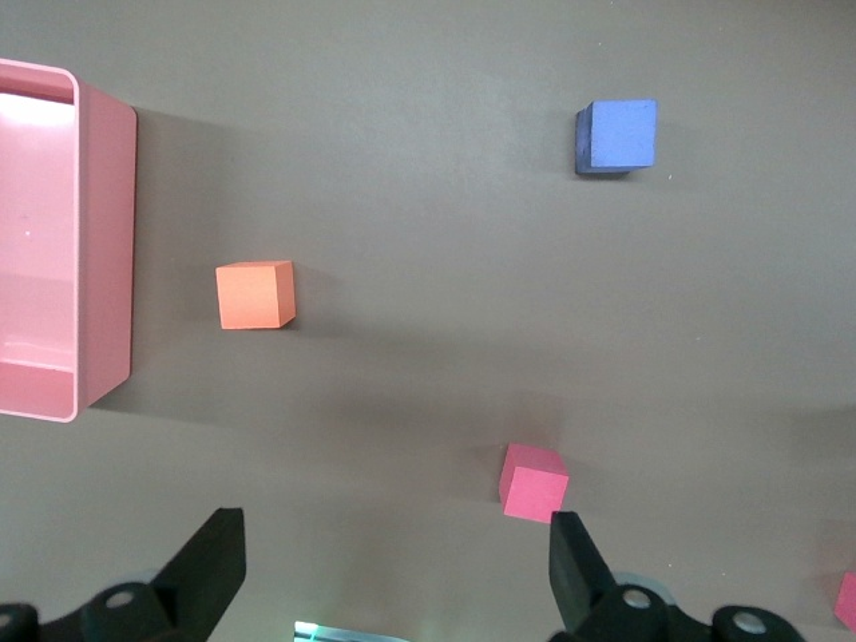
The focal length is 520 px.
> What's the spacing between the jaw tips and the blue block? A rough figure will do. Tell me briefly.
approx 17 inches
